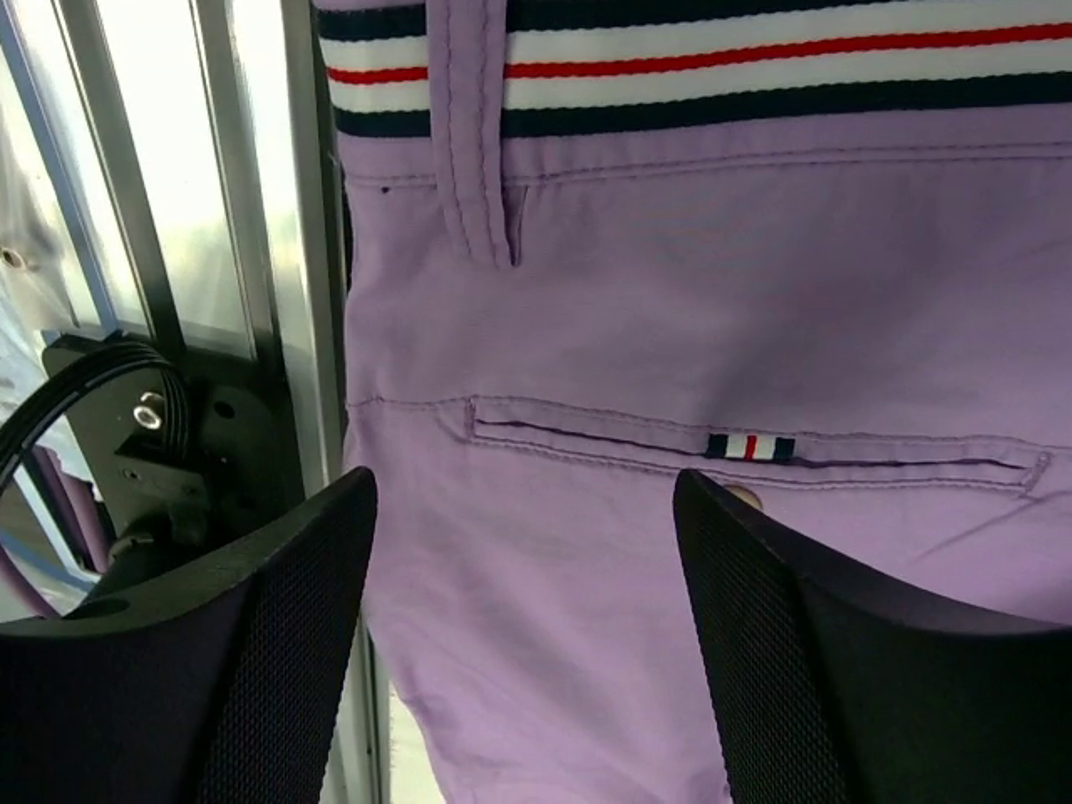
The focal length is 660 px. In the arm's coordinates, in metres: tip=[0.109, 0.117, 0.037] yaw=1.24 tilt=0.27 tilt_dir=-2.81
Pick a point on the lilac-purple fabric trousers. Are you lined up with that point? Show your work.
Lilac-purple fabric trousers: pixel (840, 280)
Going straight down, the gripper lands at: (540, 415)
Offset right in the picture ≈ 0.062 m
Offset up in the picture ≈ 0.045 m
Picture right, in the arm's axes = (cos(yaw), sin(yaw)) = (cos(1.24), sin(1.24)) = (0.325, 0.946)
Picture up, in the arm's axes = (-sin(yaw), cos(yaw)) = (-0.946, 0.325)
Move = offset right × picture right + offset up × picture up = 0.062 × (0.325, 0.946) + 0.045 × (-0.946, 0.325) = (-0.022, 0.073) m
New position = tip + move = (0.109, 0.117) + (-0.022, 0.073) = (0.087, 0.190) m
Length of the move = √((-0.022)² + 0.073²) = 0.076 m
Lined up (within 0.02 m)? 0.076 ≥ 0.02, so no
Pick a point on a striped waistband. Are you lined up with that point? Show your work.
Striped waistband: pixel (593, 66)
Going straight down, the gripper lands at: (540, 415)
Offset right in the picture ≈ 0.009 m
Offset up in the picture ≈ 0.082 m
Picture right, in the arm's axes = (cos(yaw), sin(yaw)) = (cos(1.24), sin(1.24)) = (0.325, 0.946)
Picture up, in the arm's axes = (-sin(yaw), cos(yaw)) = (-0.946, 0.325)
Move = offset right × picture right + offset up × picture up = 0.009 × (0.325, 0.946) + 0.082 × (-0.946, 0.325) = (-0.075, 0.035) m
New position = tip + move = (0.109, 0.117) + (-0.075, 0.035) = (0.034, 0.152) m
Length of the move = √((-0.075)² + 0.035²) = 0.083 m
Lined up (within 0.02 m)? 0.083 ≥ 0.02, so no
